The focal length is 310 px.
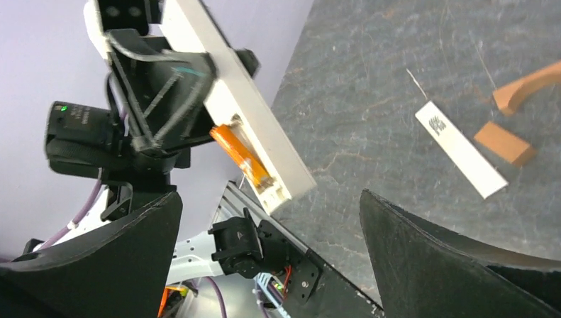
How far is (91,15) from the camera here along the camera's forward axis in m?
0.252

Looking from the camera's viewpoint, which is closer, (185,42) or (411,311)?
(411,311)

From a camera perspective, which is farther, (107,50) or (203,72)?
(107,50)

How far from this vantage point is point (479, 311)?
6.5 cm

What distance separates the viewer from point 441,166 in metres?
0.403

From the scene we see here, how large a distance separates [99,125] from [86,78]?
0.404 meters

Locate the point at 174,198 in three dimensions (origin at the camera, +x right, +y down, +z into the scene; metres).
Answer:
(-0.048, 0.018, 0.139)

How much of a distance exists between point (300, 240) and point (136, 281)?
485mm

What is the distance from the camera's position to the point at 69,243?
8.5 centimetres

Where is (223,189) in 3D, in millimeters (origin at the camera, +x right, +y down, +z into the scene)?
(-155, 84, 834)

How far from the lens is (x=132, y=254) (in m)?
0.096

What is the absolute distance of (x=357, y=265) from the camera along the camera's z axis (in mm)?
457

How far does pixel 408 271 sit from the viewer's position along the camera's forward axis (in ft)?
0.318

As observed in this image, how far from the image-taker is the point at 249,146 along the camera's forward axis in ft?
0.586

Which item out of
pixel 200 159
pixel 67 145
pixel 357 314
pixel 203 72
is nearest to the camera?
pixel 203 72

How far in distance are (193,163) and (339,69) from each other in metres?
0.412

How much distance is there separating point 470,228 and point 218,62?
34.0 centimetres

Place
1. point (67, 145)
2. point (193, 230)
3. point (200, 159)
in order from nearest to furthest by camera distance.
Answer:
point (67, 145) → point (200, 159) → point (193, 230)

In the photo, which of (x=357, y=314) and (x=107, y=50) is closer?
(x=107, y=50)

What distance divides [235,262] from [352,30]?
490mm

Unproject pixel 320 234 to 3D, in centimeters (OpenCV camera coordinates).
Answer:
(6.8, 13.0, 52.9)

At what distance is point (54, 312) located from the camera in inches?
2.42

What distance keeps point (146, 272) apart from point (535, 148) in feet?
1.294
